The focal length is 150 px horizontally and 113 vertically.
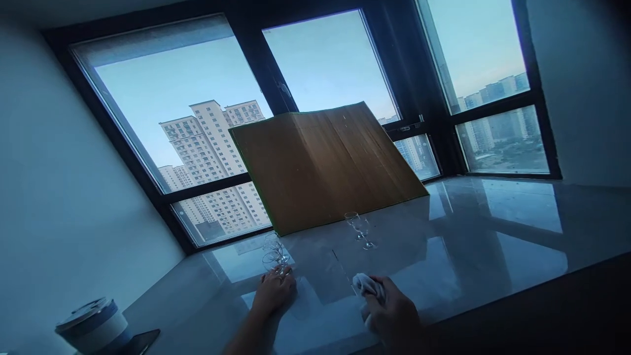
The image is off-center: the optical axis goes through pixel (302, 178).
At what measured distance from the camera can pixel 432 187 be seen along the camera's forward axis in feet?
3.653

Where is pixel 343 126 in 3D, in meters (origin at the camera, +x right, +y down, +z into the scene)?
(0.239, -0.404, 0.898)

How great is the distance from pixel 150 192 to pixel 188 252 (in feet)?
1.759

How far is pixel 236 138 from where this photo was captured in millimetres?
851

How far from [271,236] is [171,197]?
2.237 feet

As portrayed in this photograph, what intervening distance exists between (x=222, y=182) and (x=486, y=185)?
160.0 centimetres

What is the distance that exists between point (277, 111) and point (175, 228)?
44.01 inches

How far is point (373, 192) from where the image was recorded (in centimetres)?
80.8

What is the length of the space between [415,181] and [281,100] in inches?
37.33

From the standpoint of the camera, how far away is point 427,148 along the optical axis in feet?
3.397

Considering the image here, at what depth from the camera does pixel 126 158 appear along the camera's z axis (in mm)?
851

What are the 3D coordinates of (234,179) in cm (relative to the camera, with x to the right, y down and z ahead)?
(-39.5, 1.1, 88.8)

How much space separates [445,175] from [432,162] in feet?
0.485

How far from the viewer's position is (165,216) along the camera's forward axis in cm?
93.1

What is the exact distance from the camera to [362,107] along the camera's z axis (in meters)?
0.942

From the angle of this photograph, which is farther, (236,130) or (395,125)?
(395,125)

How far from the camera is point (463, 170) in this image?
3.221 ft

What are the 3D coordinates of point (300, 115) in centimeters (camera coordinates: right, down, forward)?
(-1.2, -47.0, 85.9)

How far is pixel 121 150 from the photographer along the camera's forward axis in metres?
0.837
